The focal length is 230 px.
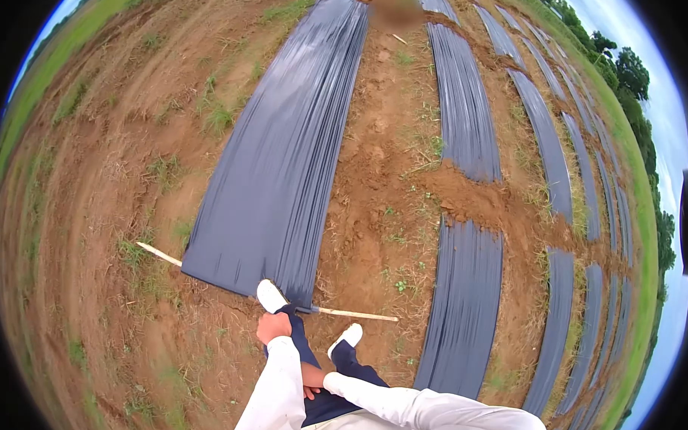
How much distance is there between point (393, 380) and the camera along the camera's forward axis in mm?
1148

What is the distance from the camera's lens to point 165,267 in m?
1.136

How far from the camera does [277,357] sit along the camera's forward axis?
1.356 feet

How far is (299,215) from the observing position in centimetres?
121.9

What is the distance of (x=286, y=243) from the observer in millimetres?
1169

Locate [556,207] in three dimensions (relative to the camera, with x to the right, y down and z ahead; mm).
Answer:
(2058, -91, 1551)

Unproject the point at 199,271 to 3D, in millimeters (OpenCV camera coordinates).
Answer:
(-726, 276, 980)

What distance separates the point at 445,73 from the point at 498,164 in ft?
2.967

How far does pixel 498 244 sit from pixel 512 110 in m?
1.676

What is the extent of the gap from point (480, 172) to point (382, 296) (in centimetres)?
109.6

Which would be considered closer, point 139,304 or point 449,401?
point 449,401

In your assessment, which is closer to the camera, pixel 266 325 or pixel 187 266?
pixel 266 325

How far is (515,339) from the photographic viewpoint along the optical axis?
138.2 cm

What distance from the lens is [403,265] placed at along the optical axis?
52.46 inches

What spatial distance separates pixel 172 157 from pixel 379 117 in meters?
1.533

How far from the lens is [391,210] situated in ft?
4.643

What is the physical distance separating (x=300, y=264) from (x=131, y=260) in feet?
3.795

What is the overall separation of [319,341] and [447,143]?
5.056 ft

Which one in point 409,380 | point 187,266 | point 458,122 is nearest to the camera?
point 187,266

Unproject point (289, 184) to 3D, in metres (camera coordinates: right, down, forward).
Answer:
(-0.294, -0.167, 1.238)

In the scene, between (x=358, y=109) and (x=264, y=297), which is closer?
(x=264, y=297)

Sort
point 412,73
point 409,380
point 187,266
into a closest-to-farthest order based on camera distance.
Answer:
point 187,266, point 409,380, point 412,73

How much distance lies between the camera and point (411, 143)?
1.566 metres
